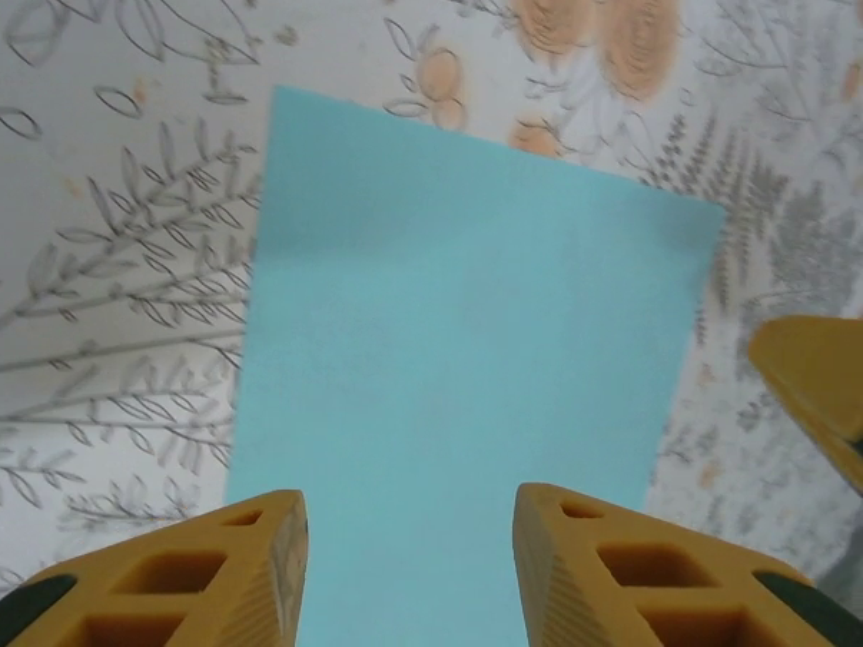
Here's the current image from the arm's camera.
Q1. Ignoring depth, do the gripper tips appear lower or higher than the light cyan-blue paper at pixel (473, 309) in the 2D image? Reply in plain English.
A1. In the 2D image, the gripper tips appear lower than the light cyan-blue paper at pixel (473, 309).

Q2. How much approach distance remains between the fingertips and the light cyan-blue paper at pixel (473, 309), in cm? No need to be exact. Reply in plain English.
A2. Still 7 centimeters.

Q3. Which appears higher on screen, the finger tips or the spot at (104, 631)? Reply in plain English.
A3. The finger tips are higher in the picture.

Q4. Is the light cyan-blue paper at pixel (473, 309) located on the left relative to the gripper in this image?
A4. no

